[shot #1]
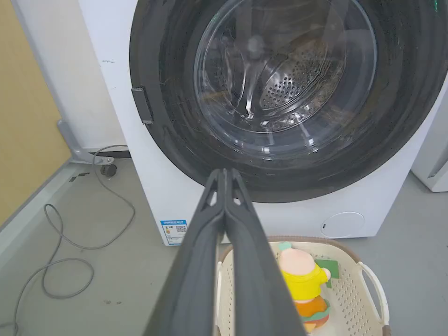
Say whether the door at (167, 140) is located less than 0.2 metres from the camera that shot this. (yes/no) No
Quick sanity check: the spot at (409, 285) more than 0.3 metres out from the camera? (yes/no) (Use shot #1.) Yes
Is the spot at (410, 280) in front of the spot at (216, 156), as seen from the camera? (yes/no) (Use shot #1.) No
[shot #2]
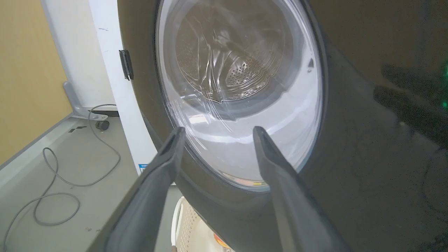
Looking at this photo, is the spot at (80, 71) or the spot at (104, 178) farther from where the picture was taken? The spot at (80, 71)
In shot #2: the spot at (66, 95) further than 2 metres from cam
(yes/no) No
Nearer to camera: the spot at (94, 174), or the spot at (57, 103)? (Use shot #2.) The spot at (94, 174)
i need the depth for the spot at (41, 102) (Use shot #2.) Around 0.762 metres
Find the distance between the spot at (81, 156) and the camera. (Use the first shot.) Around 1.045 metres
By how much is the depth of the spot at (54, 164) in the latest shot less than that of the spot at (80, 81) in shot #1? 0.176 metres
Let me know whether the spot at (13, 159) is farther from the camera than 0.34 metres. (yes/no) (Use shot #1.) Yes
